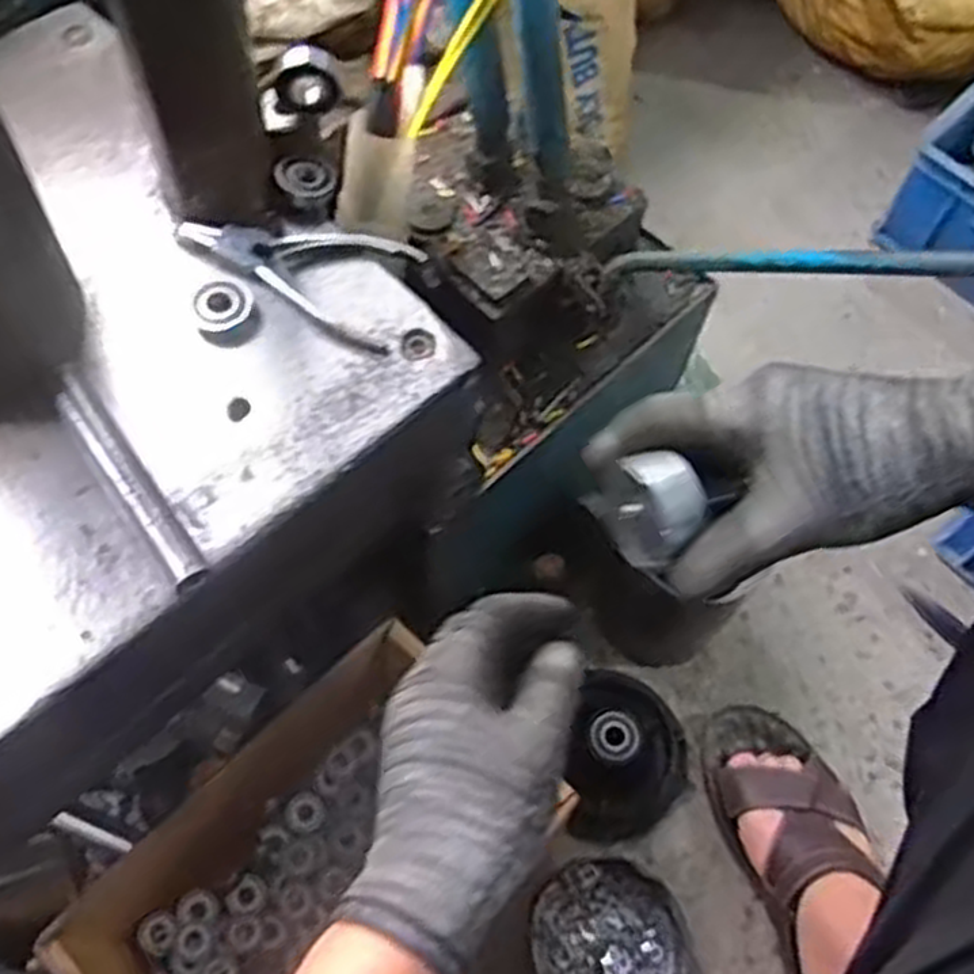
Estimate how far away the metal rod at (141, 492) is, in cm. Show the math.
Opposite edges: (61, 374), (197, 583)
Physical size across the line of sight ≈ 12.4 cm
Size in pixels = sqrt((197 - 61)^2 + (583 - 374)^2) = 249 px
Focal length ≈ 1040 px
Depth = focal length * physical size / size in pixels = 1040 * 12.4 / 249 = 51.8 cm
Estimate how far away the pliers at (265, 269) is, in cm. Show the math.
Opposite edges: (176, 229), (425, 261)
Physical size across the line of sight ≈ 14.3 cm
Size in pixels = sqrt((425 - 176)^2 + (261 - 229)^2) = 251 px
Depth = focal length * physical size / size in pixels = 1040 * 14.3 / 251 = 59.3 cm
